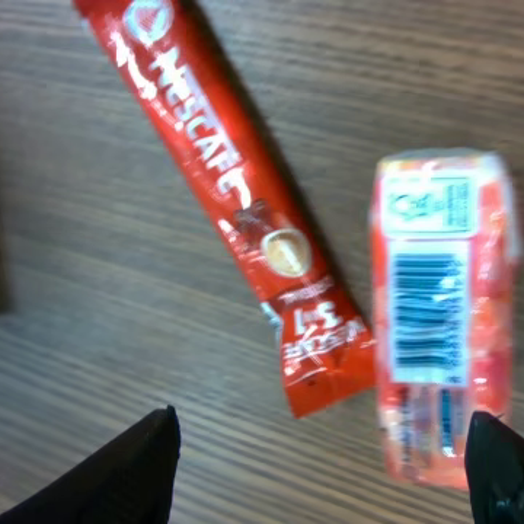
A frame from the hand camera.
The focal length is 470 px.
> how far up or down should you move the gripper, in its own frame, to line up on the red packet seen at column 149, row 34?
up 2.9 in
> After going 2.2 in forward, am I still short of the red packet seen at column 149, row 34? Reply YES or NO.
YES
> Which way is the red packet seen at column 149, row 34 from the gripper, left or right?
left
